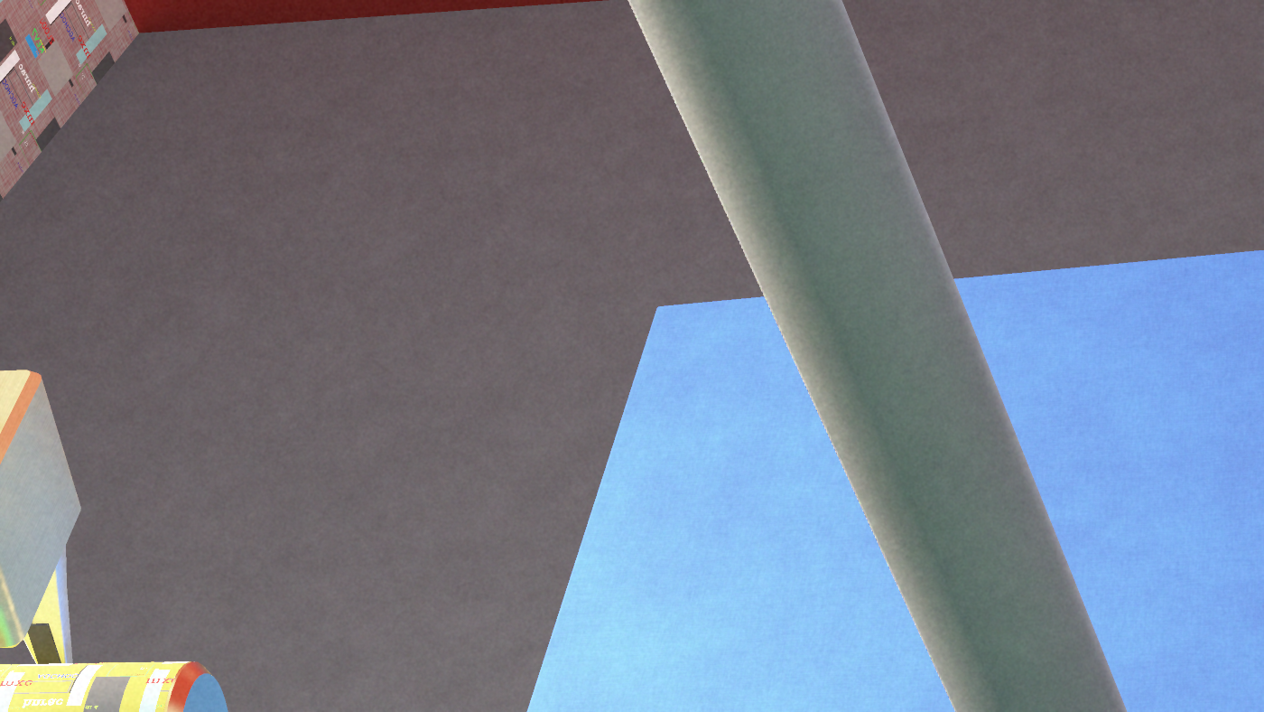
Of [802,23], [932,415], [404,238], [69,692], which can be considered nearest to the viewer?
[802,23]

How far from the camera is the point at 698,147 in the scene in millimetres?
681

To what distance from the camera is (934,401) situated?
720 millimetres

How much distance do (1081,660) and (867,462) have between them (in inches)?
4.50

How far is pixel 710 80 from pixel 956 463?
15.0cm

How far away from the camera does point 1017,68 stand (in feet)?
10.177

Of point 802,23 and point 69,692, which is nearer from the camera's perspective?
point 802,23

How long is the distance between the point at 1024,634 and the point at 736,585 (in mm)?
504

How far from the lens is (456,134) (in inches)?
132.37

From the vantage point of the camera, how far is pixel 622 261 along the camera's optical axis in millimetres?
3015

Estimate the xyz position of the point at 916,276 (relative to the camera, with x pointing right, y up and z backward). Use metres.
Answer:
(0.080, 0.022, -0.700)

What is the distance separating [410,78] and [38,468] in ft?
9.094

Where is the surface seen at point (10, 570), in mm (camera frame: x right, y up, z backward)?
(-189, -65, -759)

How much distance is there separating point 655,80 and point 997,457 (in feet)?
8.574

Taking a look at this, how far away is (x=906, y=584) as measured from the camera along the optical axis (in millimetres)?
773

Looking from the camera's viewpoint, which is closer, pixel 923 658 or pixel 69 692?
pixel 69 692

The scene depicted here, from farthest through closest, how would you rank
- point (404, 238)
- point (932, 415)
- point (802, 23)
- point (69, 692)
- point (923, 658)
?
point (404, 238) → point (923, 658) → point (69, 692) → point (932, 415) → point (802, 23)

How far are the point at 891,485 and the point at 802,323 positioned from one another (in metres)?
0.065

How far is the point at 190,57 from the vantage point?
3762mm

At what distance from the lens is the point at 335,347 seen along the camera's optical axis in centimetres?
304.5

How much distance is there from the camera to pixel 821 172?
0.669 m

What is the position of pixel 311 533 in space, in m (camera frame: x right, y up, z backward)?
(-0.355, -0.197, -2.771)

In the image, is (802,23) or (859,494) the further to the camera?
(859,494)
